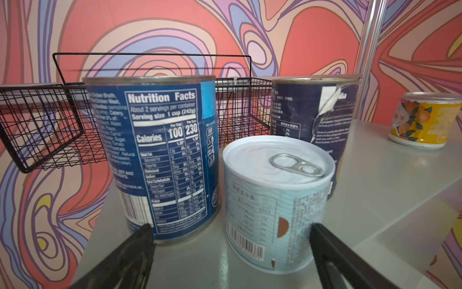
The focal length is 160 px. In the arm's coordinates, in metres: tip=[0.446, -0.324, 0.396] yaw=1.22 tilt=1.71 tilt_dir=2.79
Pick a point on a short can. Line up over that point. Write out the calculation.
Short can: at (262, 208)
Spot straight below the gripper: (231, 274)
Gap right in the picture ≈ 0.018 m
Gap up in the picture ≈ 0.001 m
Picture right, in the arm's axes = (cos(yaw), sin(yaw)) = (cos(1.22), sin(1.22)) = (0.344, 0.939)
Picture up, in the arm's axes = (-sin(yaw), cos(yaw)) = (-0.939, 0.344)
Move = gap right * picture right + gap up * picture up = 0.018 * (0.344, 0.939) + 0.001 * (-0.939, 0.344) = (0.005, 0.017) m
Goal = tip + move = (0.446, -0.324) + (0.005, 0.017) = (0.451, -0.307) m
Length of the move = sqrt(0.005^2 + 0.017^2) = 0.018 m
Lined up before the move (within 0.02 m)? 0.018 < 0.02, so yes
